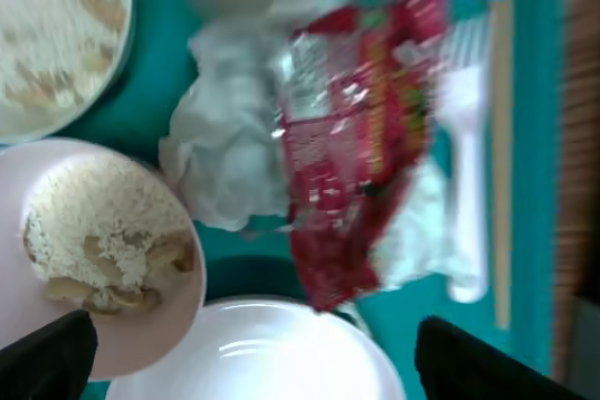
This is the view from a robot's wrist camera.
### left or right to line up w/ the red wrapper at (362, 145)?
Right.

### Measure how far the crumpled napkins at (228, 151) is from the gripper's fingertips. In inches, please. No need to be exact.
Something like 4 in.

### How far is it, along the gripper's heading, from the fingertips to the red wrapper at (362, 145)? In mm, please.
That'd be 89 mm.

